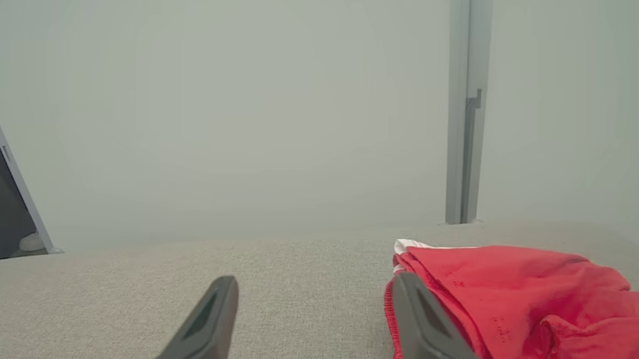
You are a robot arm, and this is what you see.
Question: please estimate depth for the spot at pixel (173, 302)
[cm] Number only.
Answer: 38.3

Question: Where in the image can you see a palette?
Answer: not in frame

Question: Guess how far the garment near (562, 331) is from the lens. [cm] Number only.
Answer: 21.8

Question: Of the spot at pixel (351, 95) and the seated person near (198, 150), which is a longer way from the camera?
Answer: not in frame

Question: How much distance lies between the spot at pixel (334, 26) and the spot at pixel (343, 278), point to point, in cm? Number only.
Answer: 53.4

